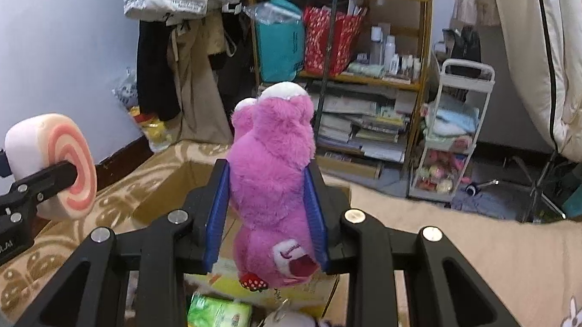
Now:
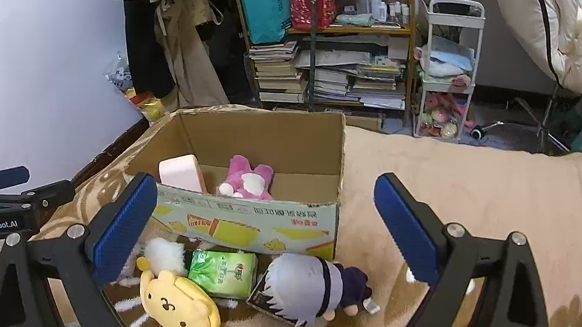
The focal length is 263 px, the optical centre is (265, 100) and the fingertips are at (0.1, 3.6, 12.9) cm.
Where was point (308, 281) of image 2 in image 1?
out of view
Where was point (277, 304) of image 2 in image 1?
out of view
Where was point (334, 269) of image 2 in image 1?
out of view
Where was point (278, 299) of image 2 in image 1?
out of view
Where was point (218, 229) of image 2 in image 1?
[219, 280]
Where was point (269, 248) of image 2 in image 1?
[265, 303]
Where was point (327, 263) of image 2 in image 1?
[318, 321]
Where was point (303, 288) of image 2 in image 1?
out of view
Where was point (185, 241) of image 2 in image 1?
[185, 284]
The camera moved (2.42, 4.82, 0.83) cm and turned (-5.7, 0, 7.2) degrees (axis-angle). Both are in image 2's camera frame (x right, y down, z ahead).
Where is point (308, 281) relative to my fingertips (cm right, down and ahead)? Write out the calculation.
Match in image 1: out of view, so can't triangulate
Depth by eye ≈ 18.7 cm
Right of the camera ≈ 3.7 cm
Down from the camera ≈ 15.7 cm
Offset = (right, down, depth) − fingertips = (3.7, 15.7, 18.7) − (0.1, 3.6, 12.9) = (3.6, 12.1, 5.8) cm
Between the fingers? no
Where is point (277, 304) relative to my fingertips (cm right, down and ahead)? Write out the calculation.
Match in image 1: out of view, so can't triangulate
Depth by eye ≈ 18.1 cm
Right of the camera ≈ 1.0 cm
Down from the camera ≈ 18.1 cm
Offset = (right, down, depth) − fingertips = (1.0, 18.1, 18.1) − (0.1, 3.6, 12.9) = (0.9, 14.5, 5.2) cm
Between the fingers? no
